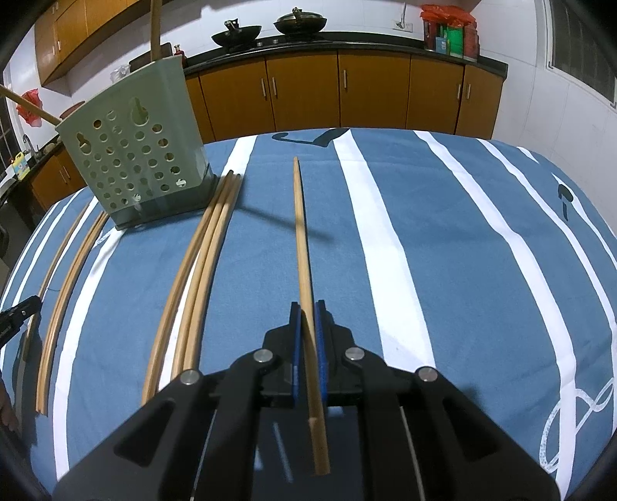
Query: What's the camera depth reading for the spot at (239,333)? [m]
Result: 0.125 m
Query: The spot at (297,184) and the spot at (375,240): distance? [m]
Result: 0.092 m
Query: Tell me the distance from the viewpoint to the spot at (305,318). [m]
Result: 0.124 m
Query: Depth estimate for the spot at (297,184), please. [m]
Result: 0.211 m
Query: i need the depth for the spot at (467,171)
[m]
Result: 0.224 m
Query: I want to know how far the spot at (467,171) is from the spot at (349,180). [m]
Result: 0.156 m
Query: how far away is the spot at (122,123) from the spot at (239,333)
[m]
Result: 0.182 m
